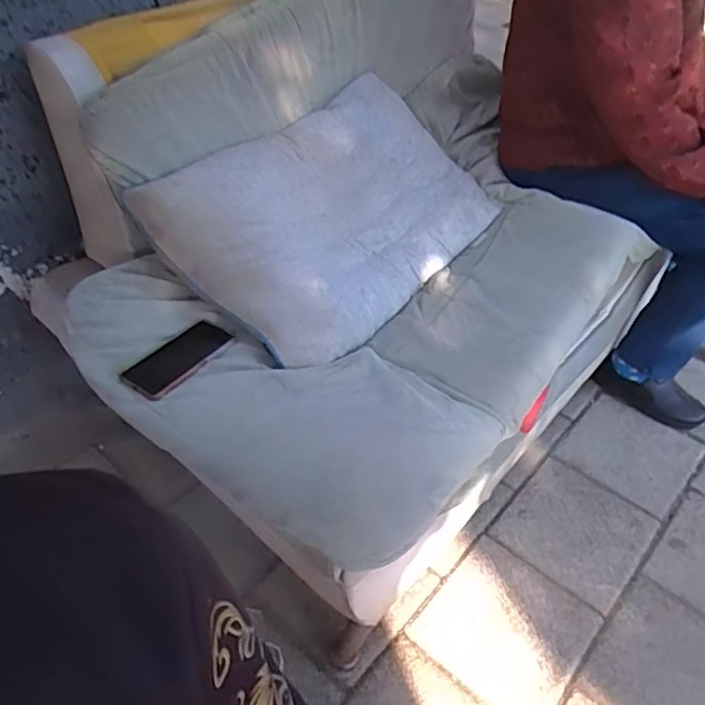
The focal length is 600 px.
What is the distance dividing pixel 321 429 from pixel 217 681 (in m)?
0.551

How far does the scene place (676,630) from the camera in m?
1.015

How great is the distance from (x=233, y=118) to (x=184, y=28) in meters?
0.238

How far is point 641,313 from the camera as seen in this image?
128.6 centimetres

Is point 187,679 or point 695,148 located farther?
point 695,148

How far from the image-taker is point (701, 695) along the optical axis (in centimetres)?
93.9

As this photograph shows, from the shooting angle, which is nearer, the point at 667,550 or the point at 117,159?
the point at 117,159

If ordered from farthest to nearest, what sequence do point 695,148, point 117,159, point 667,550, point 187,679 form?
point 667,550, point 695,148, point 117,159, point 187,679

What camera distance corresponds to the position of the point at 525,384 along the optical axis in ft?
3.082

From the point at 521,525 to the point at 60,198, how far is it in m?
1.065

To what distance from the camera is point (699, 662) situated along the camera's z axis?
976 millimetres

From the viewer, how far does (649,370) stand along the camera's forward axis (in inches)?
50.15

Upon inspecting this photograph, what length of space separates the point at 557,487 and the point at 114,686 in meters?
1.159

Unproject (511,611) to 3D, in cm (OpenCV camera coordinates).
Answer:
(27.8, 45.3, 104.3)

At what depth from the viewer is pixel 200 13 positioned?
1.111 metres

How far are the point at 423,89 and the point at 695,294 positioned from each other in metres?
0.727

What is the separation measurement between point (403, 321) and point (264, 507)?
1.539ft

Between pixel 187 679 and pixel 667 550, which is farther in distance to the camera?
pixel 667 550

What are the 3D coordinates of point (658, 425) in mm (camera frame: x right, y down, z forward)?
(691, 165, 1349)

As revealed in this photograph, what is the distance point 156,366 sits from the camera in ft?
2.841

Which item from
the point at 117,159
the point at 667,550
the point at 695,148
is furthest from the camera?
the point at 667,550

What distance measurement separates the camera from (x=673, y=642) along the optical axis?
1000mm

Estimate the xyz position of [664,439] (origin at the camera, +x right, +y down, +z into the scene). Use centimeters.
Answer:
(69.0, 19.2, 132.1)
